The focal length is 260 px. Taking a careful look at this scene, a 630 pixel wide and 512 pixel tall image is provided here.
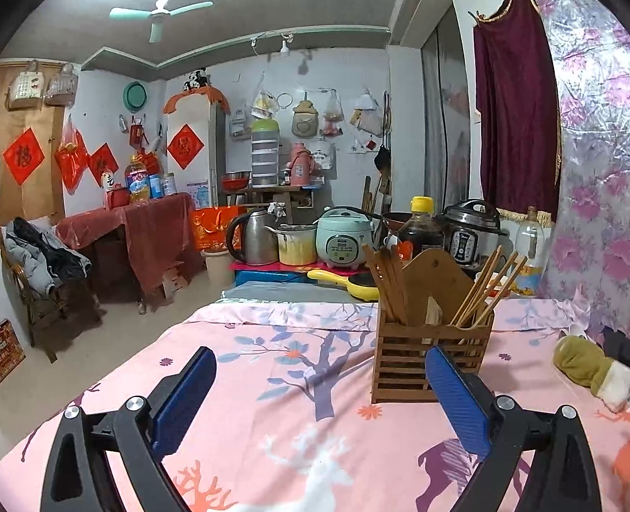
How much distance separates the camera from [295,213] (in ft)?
7.32

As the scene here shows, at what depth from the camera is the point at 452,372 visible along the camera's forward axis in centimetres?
8.1

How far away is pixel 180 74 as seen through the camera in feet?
7.12

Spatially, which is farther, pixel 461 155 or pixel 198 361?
pixel 461 155

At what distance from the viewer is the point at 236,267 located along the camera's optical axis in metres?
1.04

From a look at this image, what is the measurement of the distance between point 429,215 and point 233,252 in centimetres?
84.8

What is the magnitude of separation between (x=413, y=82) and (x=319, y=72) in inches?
35.26

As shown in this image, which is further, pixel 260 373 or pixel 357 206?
pixel 357 206

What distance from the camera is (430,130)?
78.06 inches

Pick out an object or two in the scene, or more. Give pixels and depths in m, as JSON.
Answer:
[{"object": "pink patterned tablecloth", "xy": [286, 394], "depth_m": 0.313}, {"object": "soy sauce bottle", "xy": [420, 233], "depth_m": 0.353}, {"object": "slatted wooden utensil holder", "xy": [405, 362], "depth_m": 0.286}]

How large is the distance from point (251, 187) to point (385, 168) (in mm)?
1208

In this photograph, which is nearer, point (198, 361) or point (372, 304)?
point (198, 361)

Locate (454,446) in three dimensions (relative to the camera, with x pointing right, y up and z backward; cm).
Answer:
(15.7, -21.0, -20.3)

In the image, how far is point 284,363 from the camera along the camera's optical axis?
0.39 meters

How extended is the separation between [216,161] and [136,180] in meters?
1.03

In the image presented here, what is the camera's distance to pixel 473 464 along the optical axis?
16.9 cm

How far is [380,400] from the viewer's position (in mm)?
299

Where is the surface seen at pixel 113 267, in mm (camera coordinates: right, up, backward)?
(-1813, -59, -1837)
